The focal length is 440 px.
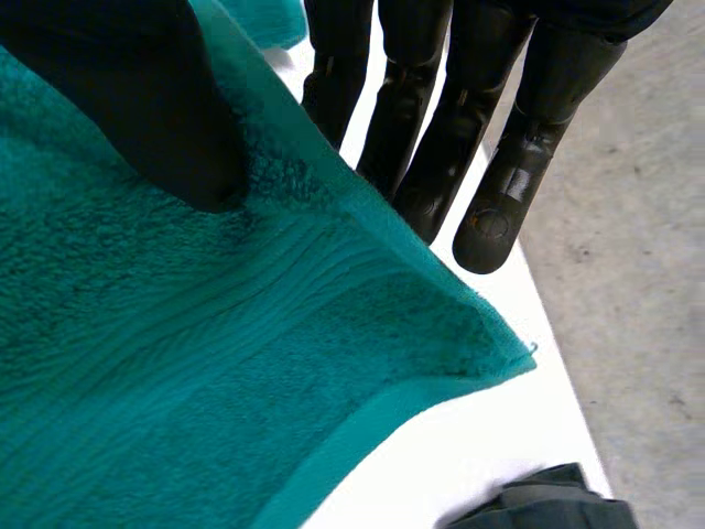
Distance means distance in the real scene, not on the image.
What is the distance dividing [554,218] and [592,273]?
0.294 feet

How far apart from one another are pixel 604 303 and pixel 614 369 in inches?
3.32

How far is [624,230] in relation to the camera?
0.548 m

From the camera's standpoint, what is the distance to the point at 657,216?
52.6 cm

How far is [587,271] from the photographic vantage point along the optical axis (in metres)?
0.573

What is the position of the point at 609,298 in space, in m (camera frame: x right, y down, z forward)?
(0.337, 0.048, 0.556)

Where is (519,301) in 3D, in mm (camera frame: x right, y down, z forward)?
(211, 50, 536)

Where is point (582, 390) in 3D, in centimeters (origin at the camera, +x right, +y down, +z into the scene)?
(31.0, 17.2, 57.1)

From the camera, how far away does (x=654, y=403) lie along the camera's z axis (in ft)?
1.706

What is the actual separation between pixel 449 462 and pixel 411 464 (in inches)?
1.82

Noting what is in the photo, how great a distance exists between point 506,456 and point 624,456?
0.282 m

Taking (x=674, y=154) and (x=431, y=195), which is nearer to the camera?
(x=431, y=195)

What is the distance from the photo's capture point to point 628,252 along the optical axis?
544mm

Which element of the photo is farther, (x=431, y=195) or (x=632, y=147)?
(x=632, y=147)

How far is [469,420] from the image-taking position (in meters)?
0.344

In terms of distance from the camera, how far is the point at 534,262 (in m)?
0.618

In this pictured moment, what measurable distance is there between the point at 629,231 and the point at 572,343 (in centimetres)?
16.1

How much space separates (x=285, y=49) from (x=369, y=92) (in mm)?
113

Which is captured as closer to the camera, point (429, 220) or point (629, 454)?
point (429, 220)

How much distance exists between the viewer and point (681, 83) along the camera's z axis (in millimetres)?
516

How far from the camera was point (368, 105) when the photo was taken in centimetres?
41.3
